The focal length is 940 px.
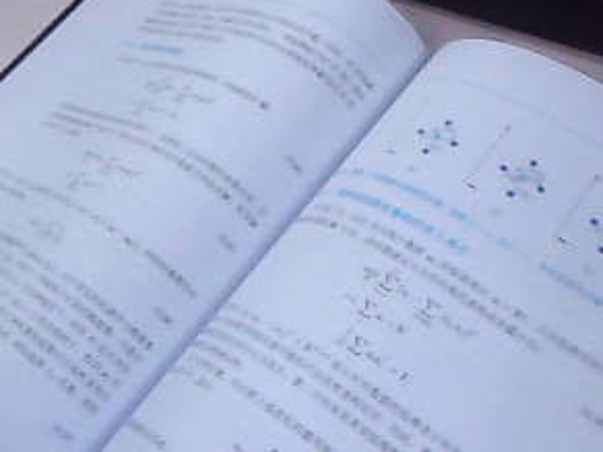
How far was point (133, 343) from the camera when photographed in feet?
1.034

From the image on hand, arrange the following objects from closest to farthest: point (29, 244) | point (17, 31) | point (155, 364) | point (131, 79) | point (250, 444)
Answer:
point (250, 444), point (155, 364), point (29, 244), point (131, 79), point (17, 31)

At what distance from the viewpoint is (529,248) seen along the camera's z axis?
300mm

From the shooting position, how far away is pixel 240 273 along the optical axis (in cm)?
33.0

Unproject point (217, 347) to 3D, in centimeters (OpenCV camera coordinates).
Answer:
(-2.8, 4.0, 30.7)

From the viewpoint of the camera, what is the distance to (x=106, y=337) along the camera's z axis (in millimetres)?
316

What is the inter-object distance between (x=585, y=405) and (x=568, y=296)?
3.5 cm

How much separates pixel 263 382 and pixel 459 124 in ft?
0.372

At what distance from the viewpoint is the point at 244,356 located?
0.983 ft

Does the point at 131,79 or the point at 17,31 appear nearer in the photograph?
the point at 131,79

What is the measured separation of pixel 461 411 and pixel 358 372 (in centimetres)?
3.3

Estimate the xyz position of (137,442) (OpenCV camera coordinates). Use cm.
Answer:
(-5.2, 6.8, 29.3)

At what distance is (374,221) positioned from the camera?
12.46 inches

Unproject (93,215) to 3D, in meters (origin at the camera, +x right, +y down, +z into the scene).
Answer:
(-0.077, -0.004, 0.347)

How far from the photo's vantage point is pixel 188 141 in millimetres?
353

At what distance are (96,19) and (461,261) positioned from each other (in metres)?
0.246

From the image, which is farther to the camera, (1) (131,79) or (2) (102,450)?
(1) (131,79)

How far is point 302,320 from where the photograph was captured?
11.84 inches

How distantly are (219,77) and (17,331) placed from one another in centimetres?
12.4

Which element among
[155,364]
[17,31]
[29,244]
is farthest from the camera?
[17,31]

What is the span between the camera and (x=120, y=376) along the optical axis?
31.0cm

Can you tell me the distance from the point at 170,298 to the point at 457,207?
0.102m

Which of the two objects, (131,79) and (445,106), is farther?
(131,79)
